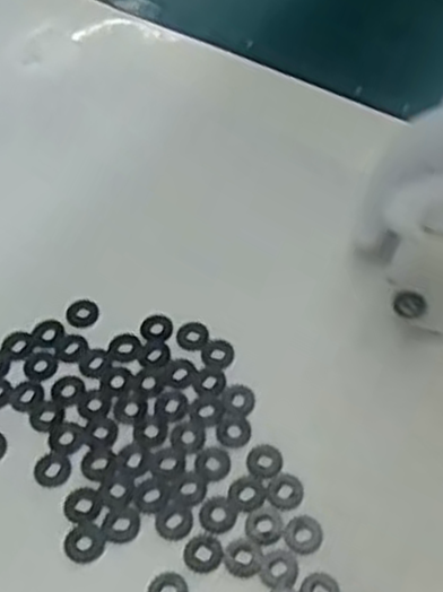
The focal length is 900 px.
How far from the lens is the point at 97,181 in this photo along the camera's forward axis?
34.9 cm

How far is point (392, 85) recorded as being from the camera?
14.83 inches

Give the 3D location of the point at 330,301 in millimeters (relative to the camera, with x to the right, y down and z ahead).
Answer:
(37, 2, 310)

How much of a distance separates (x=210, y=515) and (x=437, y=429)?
0.241 ft

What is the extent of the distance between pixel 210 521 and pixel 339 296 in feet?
0.29

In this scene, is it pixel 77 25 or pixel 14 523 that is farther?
pixel 77 25

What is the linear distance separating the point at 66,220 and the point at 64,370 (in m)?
0.06

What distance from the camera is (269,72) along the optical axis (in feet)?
1.26

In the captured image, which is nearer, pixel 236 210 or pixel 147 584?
pixel 147 584

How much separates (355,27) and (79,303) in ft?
0.62

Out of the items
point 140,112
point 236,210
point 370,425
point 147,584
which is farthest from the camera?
point 140,112

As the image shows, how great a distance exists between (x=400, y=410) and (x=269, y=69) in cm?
17.1

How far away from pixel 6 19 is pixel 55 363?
18.6cm

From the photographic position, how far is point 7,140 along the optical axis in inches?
14.15

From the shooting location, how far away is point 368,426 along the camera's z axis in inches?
11.12

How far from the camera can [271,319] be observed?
30.6 centimetres

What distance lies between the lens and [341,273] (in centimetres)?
31.5

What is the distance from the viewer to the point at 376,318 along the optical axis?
30.5 cm

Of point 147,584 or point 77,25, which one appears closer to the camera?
point 147,584

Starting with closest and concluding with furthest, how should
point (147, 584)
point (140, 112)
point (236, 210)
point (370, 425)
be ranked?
point (147, 584)
point (370, 425)
point (236, 210)
point (140, 112)

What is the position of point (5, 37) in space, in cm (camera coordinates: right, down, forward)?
(-9.6, -11.5, 39.8)

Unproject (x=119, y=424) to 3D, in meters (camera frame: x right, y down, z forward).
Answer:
(-0.031, 0.039, 0.287)

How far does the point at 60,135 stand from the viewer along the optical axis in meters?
0.36
